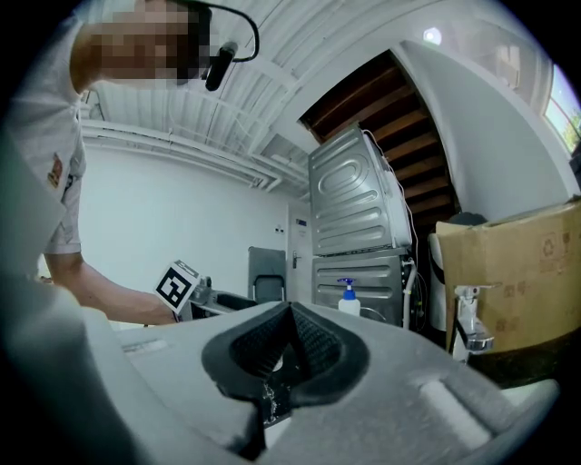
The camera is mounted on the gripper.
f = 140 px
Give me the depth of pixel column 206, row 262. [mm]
1700 millimeters

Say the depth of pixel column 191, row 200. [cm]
173.2 centimeters

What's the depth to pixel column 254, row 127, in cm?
159.8 centimeters

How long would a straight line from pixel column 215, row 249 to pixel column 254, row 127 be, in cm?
180.6 centimeters

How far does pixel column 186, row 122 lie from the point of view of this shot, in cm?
132.1 centimeters

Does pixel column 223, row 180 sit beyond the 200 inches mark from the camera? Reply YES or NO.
NO

